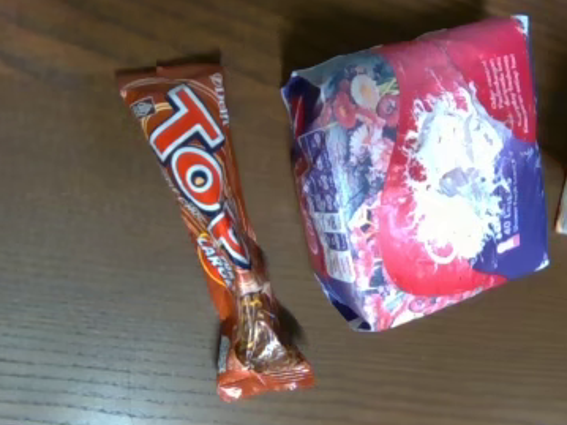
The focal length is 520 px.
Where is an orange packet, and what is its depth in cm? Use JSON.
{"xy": [172, 95], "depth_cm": 23.4}
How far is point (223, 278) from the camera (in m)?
0.254
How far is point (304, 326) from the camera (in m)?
0.300
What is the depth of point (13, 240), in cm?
24.5
